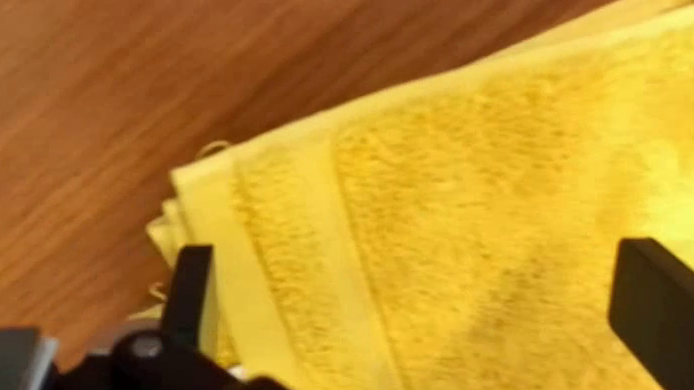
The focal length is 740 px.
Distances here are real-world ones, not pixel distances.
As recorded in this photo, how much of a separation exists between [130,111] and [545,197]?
108mm

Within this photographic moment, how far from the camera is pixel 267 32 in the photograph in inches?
7.36

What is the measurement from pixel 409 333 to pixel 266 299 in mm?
40

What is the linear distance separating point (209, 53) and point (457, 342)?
0.335 ft

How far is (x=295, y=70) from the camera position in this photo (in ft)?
0.629

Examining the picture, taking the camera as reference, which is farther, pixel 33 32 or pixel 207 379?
pixel 33 32

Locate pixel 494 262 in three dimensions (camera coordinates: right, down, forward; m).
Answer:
(0.038, 0.018, 0.196)

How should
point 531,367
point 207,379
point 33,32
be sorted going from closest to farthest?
point 207,379 < point 33,32 < point 531,367

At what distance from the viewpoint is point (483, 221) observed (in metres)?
0.191

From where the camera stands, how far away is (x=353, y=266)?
19.2 cm

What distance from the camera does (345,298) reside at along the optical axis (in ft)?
0.639

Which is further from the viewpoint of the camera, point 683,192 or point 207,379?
point 683,192

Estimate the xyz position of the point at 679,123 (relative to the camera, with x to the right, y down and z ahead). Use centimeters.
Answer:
(8.2, -1.8, 18.9)

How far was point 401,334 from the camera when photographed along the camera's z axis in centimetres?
20.0

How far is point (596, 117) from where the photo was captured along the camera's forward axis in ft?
0.600

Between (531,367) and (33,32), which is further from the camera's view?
(531,367)

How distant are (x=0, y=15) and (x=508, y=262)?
143mm

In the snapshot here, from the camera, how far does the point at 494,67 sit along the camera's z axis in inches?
6.89

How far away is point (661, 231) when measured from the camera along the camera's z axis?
0.663 feet

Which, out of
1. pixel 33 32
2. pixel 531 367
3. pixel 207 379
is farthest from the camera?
pixel 531 367

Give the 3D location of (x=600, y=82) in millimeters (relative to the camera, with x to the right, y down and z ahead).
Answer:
(60, -27, 179)

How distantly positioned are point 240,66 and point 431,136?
0.052 meters

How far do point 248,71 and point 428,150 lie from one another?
5.1 cm
